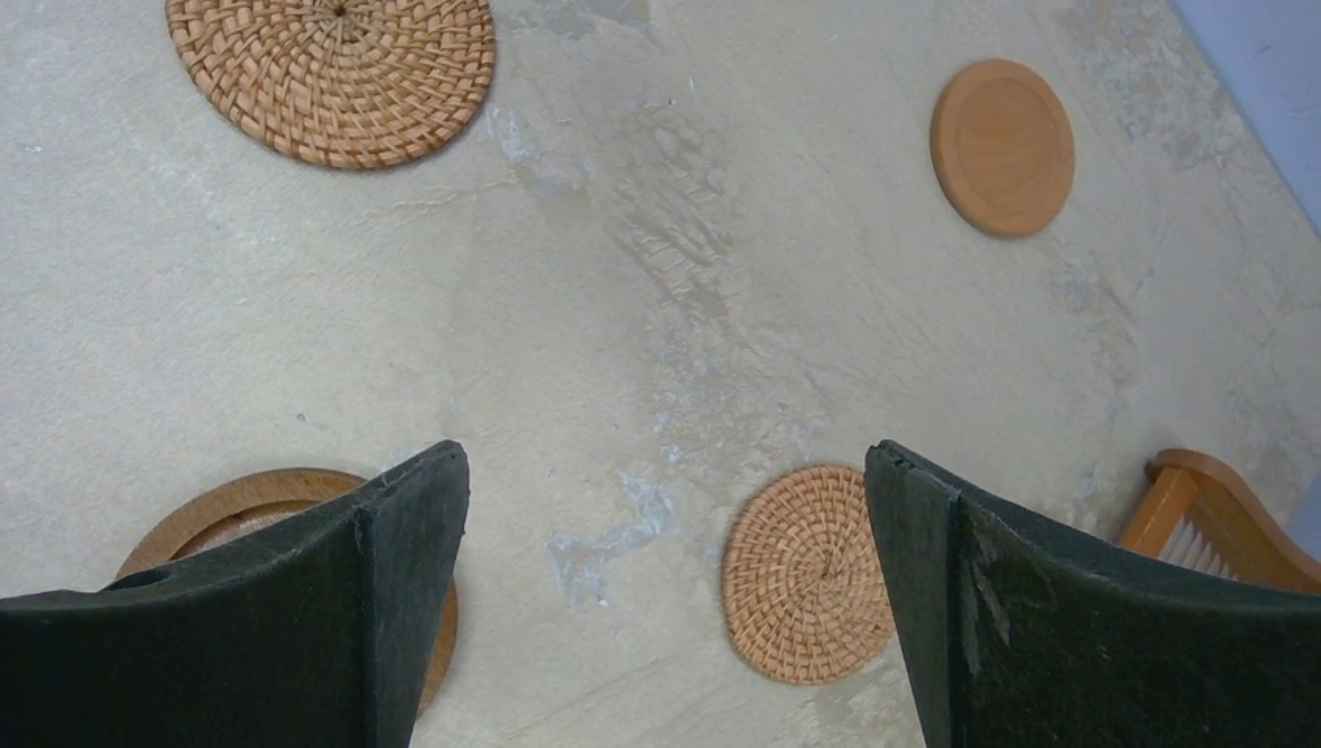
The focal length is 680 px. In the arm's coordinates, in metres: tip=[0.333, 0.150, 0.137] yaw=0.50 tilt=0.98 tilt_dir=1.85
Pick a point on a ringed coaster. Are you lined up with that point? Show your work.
Ringed coaster: at (1002, 133)
Going straight down, the gripper lands at: (565, 438)
Offset right in the picture ≈ 0.219 m
Offset up in the picture ≈ 0.154 m
Picture right, in the arm's axes = (cos(yaw), sin(yaw)) = (cos(0.50), sin(0.50)) = (0.878, 0.479)
Picture up, in the arm's axes = (-sin(yaw), cos(yaw)) = (-0.479, 0.878)
Move = offset right × picture right + offset up × picture up = 0.219 × (0.878, 0.479) + 0.154 × (-0.479, 0.878) = (0.119, 0.240) m
Goal = tip + move = (0.333, 0.150) + (0.119, 0.240) = (0.452, 0.390) m
Length of the move = √(0.119² + 0.240²) = 0.268 m
Lined up (within 0.02 m)? 0.268 ≥ 0.02, so no
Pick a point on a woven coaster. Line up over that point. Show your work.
Woven coaster: at (346, 78)
Going straight down, the gripper lands at: (565, 438)
Offset right in the picture ≈ -0.083 m
Offset up in the picture ≈ 0.131 m
Picture right, in the arm's axes = (cos(yaw), sin(yaw)) = (cos(0.50), sin(0.50)) = (0.878, 0.479)
Picture up, in the arm's axes = (-sin(yaw), cos(yaw)) = (-0.479, 0.878)
Move = offset right × picture right + offset up × picture up = -0.083 × (0.878, 0.479) + 0.131 × (-0.479, 0.878) = (-0.136, 0.075) m
Goal = tip + move = (0.333, 0.150) + (-0.136, 0.075) = (0.197, 0.225) m
Length of the move = √((-0.136)² + 0.075²) = 0.155 m
Lined up already (within 0.02 m)? 0.155 ≥ 0.02, so no
